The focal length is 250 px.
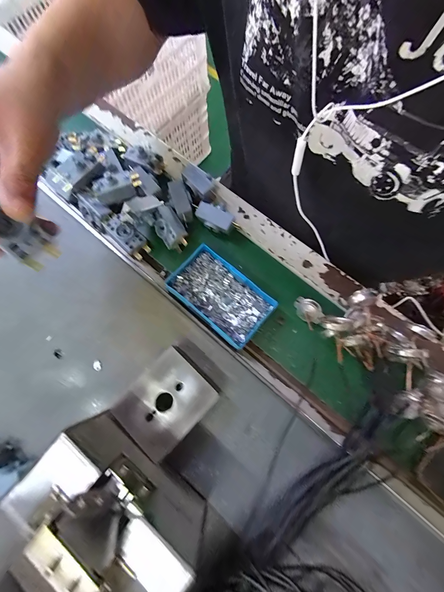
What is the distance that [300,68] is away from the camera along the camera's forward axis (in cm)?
18.3

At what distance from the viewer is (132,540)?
160mm

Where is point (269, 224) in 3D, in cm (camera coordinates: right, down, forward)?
(6.2, -9.5, 32.9)

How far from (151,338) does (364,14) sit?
292 mm

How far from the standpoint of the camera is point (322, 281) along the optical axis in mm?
310

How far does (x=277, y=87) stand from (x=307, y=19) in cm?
5.3

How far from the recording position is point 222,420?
0.830 feet

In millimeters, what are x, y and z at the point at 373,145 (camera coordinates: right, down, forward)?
(115, -114, 189)

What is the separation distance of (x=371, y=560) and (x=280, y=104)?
1.345ft

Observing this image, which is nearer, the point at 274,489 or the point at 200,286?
the point at 274,489

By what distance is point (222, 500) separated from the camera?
0.226 m

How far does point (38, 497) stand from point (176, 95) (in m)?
1.049

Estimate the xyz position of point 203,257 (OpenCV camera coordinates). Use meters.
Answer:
(-0.023, -0.048, 0.306)

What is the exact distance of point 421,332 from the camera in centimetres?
23.6

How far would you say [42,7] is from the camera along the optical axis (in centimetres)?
70.8

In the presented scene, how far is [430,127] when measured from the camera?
0.160 meters

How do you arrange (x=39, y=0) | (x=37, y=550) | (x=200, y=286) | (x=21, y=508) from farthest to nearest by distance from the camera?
1. (x=39, y=0)
2. (x=200, y=286)
3. (x=21, y=508)
4. (x=37, y=550)

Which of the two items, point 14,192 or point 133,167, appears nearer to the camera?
point 14,192

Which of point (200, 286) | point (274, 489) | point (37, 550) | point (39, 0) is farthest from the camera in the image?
point (39, 0)

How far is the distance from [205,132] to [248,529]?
4.101 feet

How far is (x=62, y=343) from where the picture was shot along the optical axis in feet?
0.887

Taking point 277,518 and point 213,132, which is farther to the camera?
point 213,132

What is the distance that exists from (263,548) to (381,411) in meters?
0.154
